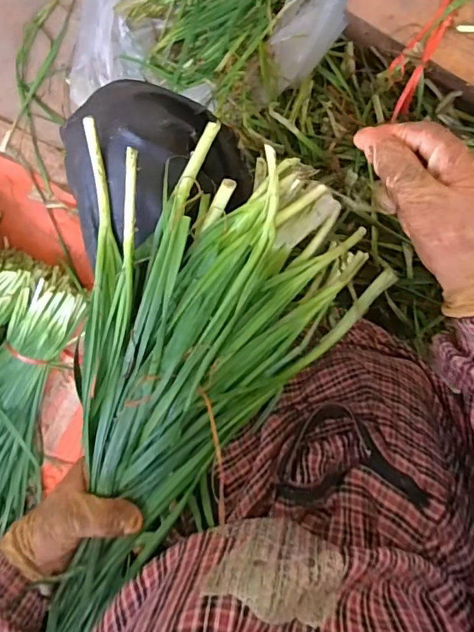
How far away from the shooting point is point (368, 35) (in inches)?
22.23

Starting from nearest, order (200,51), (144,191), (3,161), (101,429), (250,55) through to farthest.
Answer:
1. (144,191)
2. (101,429)
3. (250,55)
4. (200,51)
5. (3,161)

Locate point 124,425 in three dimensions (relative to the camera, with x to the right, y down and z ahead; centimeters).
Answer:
(-9.1, 8.0, 41.8)

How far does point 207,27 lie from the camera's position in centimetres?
71.8

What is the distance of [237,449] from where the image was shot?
46.4cm

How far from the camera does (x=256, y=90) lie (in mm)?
648

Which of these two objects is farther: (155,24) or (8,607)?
(155,24)

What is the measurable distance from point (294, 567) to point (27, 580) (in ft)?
0.848

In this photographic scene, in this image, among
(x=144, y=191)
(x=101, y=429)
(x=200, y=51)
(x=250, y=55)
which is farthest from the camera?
(x=200, y=51)

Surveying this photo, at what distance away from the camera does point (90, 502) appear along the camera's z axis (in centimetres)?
44.5

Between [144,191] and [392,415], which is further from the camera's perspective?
[392,415]

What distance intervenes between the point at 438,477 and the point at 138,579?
227mm

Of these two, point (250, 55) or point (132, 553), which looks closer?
point (132, 553)

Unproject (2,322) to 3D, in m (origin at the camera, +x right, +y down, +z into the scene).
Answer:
(-0.401, 0.000, 0.844)

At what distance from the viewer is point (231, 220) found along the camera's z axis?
37.4 cm

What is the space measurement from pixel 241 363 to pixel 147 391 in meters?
0.077

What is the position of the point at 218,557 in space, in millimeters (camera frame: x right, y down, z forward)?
(-12, 138, 338)

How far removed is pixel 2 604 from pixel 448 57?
0.651 meters

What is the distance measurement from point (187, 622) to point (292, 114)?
558mm

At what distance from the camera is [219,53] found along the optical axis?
687mm

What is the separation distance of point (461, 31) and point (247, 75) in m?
0.286

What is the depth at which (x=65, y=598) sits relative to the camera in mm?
468

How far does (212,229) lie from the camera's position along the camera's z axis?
0.376m
